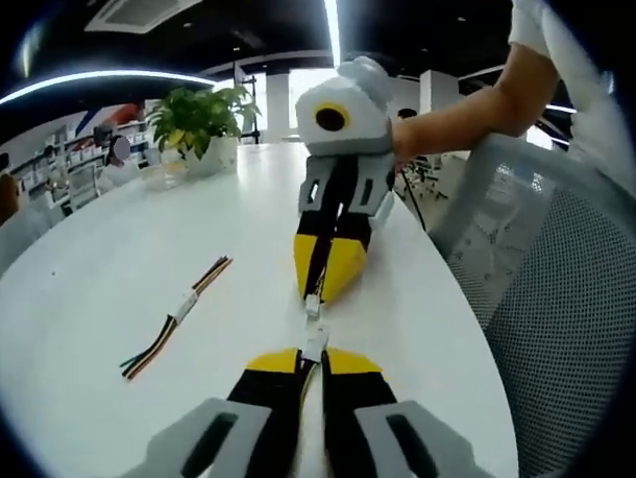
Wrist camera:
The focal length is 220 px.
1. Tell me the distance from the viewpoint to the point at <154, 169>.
51.0 cm
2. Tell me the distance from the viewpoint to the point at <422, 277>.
20.2 cm
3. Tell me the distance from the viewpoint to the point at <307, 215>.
18.2 cm
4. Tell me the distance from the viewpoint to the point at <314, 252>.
16.7 cm
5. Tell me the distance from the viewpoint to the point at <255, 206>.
36.7 cm
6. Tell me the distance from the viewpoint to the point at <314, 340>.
12.7 cm
